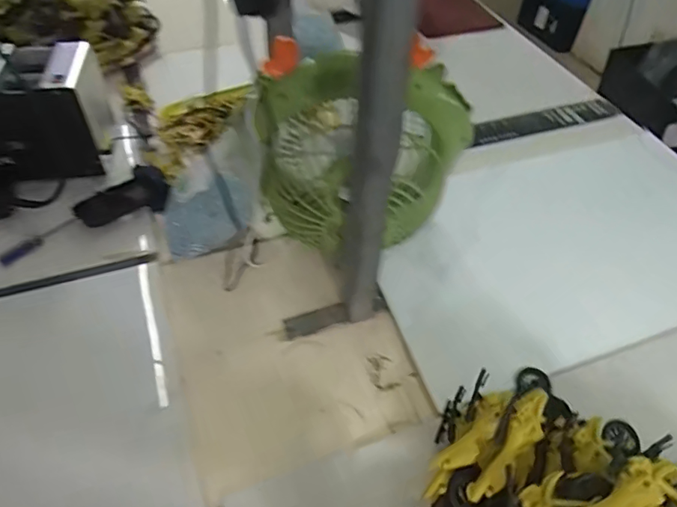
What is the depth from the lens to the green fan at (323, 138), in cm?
53.2
